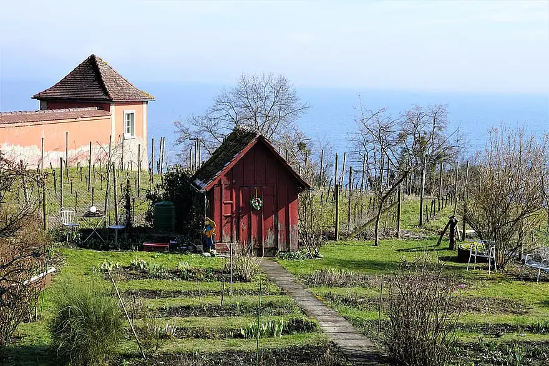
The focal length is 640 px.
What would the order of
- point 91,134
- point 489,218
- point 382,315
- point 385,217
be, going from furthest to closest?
point 91,134
point 385,217
point 489,218
point 382,315

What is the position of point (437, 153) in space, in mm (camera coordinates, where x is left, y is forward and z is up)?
(-9292, 36531, 1659)

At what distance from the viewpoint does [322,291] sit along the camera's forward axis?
44.8 feet

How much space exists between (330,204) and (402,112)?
17.8 m

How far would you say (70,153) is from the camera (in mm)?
27875

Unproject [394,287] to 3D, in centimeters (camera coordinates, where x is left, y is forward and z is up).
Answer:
(-251, 1333, -218)

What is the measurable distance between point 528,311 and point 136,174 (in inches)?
768

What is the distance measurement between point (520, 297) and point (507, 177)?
448 cm

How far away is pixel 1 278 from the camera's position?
8836 mm

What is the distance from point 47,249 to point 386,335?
5.55 m

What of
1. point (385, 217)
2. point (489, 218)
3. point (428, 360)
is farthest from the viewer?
point (385, 217)

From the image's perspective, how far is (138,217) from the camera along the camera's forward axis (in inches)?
870

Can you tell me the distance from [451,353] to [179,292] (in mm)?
6097

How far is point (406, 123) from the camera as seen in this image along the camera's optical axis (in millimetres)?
37906

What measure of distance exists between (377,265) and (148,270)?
6.43 m

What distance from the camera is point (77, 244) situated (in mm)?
17953

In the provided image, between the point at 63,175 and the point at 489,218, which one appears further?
the point at 63,175

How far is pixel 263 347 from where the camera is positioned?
9070mm

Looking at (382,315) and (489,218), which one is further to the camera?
(489,218)

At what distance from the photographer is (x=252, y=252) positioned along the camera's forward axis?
17984 mm

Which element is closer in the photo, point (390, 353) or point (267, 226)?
point (390, 353)

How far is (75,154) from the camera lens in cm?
2817

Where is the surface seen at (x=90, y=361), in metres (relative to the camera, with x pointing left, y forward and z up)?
(2.36, 8.22, -2.30)
